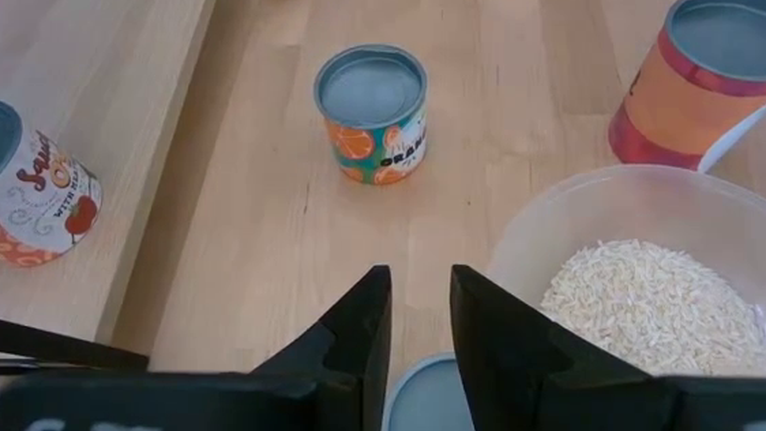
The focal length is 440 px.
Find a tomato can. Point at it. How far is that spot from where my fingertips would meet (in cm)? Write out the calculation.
Where the fingertips would meet: pixel (418, 282), depth ≈ 11.0 cm
Tomato can: pixel (725, 62), depth ≈ 20.7 cm
Forward = object depth − fingertip depth = 20.7 − 11.0 = 9.7 cm
Right of the fingertips ≈ 15.5 cm
Down from the fingertips ≈ -8.7 cm
Straight-line distance = √(forward² + right² + down²) = √(9.7² + 15.5² + (-8.7)²) = 20.2 cm
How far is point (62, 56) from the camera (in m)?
0.311
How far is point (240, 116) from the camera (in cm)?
32.5
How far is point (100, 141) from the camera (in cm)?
26.7
